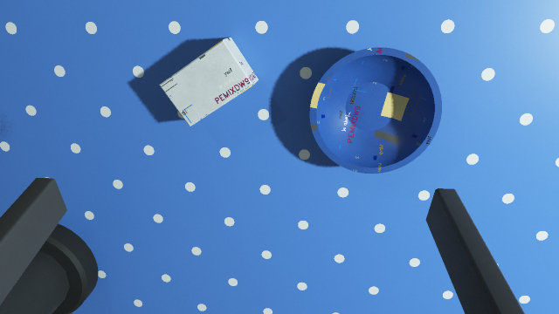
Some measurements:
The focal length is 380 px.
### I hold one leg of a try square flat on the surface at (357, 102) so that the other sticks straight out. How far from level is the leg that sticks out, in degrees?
90

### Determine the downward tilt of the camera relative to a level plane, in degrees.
69

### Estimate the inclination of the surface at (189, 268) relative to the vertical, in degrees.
90

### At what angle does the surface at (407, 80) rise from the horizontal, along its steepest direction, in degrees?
42

